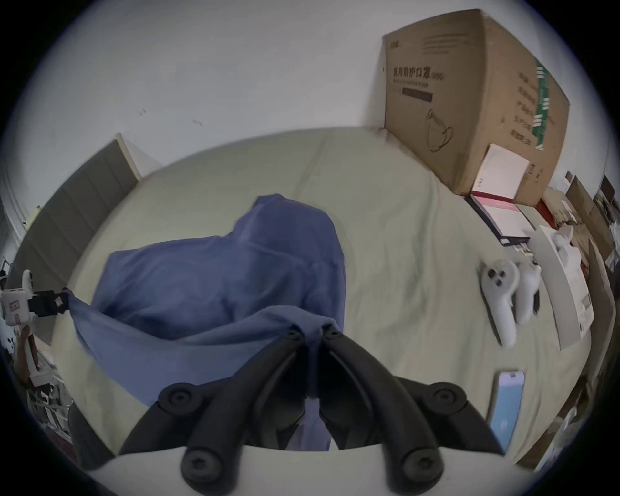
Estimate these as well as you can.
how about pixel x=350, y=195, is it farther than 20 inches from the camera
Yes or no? No
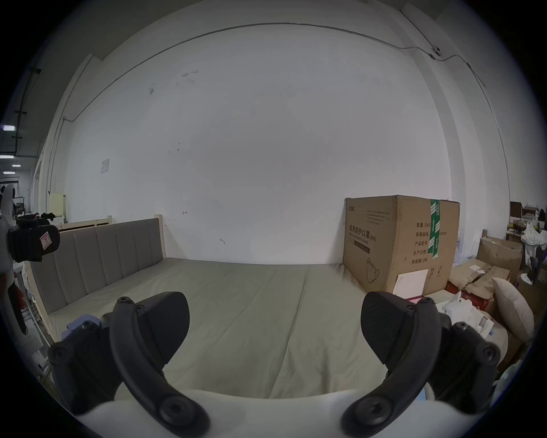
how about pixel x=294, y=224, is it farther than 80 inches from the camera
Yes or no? No
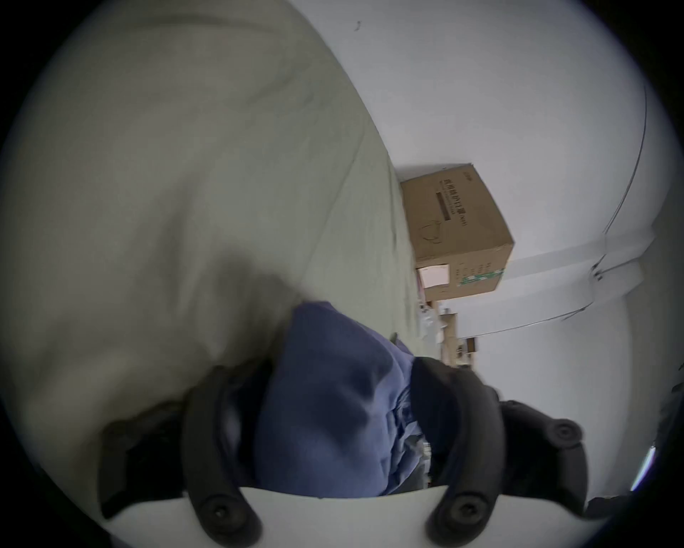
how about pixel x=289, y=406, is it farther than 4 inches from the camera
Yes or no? No
